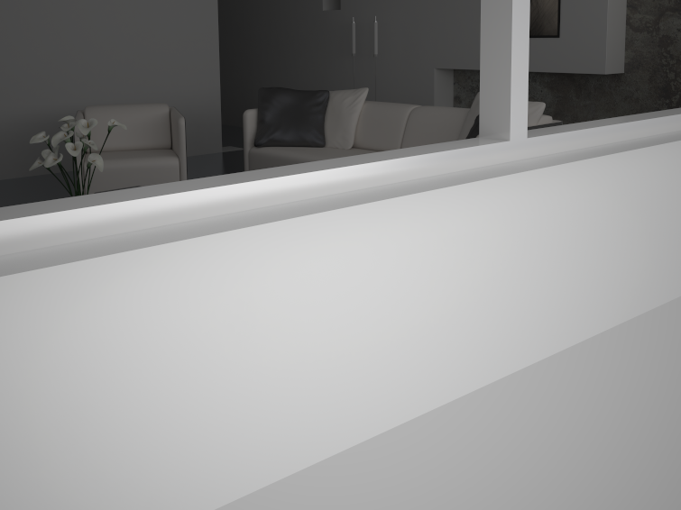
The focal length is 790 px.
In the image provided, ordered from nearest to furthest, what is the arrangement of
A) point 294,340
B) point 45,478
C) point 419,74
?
point 45,478 → point 294,340 → point 419,74

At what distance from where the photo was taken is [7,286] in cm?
170

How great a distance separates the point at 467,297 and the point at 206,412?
103 cm

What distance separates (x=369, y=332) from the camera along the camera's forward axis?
246 centimetres

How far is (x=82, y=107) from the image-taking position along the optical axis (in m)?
7.17

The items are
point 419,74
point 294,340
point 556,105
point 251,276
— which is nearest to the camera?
point 251,276

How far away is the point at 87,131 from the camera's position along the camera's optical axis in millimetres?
4126

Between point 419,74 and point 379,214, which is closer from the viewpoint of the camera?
point 379,214

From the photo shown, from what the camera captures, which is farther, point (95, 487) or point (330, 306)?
point (330, 306)

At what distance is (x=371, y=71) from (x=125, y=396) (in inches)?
270

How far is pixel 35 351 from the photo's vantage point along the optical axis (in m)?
1.77

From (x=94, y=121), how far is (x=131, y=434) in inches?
103

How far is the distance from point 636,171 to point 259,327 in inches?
76.3

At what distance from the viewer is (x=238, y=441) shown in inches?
86.9

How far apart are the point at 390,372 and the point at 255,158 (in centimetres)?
366

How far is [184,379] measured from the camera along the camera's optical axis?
2047 mm

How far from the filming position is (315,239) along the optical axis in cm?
224

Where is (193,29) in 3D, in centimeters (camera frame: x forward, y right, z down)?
(773, -148, -226)

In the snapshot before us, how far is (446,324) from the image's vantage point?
2695 millimetres

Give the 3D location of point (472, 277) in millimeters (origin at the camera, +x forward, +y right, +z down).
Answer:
(2736, 445, 75)

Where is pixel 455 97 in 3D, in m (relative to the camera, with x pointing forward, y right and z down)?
(7.91, 1.16, -1.58)

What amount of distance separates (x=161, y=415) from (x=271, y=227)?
1.77ft

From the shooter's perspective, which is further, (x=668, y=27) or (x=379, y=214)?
(x=668, y=27)
